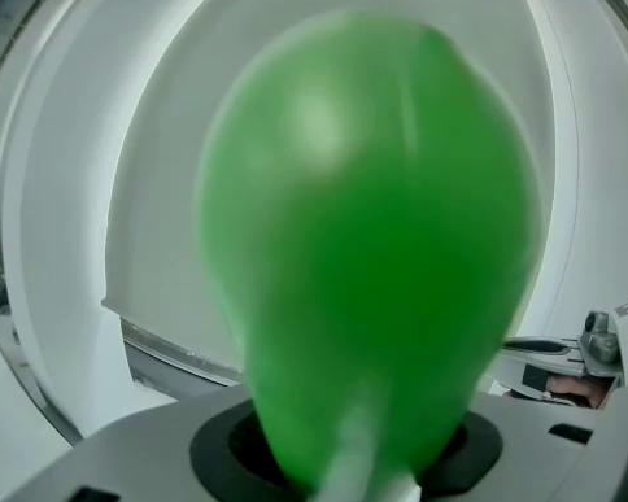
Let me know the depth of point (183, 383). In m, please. 0.535 m.
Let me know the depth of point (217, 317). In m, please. 0.301 m.
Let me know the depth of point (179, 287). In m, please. 0.304 m.
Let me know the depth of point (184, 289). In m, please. 0.303 m.
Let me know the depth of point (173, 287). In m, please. 0.306 m.
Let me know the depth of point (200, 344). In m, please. 0.309 m.
